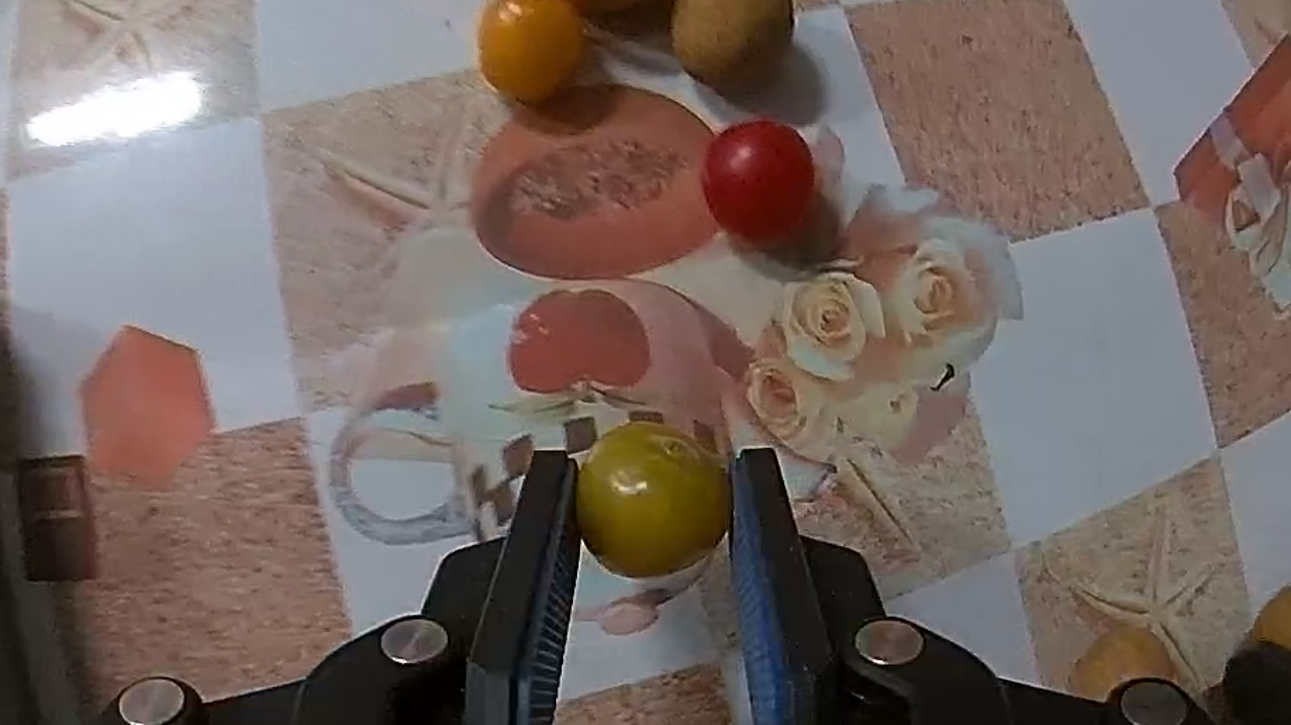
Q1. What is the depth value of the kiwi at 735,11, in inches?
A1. It's roughly 6.5 inches from the lens.

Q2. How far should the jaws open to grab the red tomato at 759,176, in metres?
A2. Best guess: 0.022 metres.

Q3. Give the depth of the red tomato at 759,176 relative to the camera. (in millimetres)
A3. That's 161 millimetres.

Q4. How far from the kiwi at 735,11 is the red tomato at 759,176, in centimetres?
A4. Looks like 3.4 centimetres.

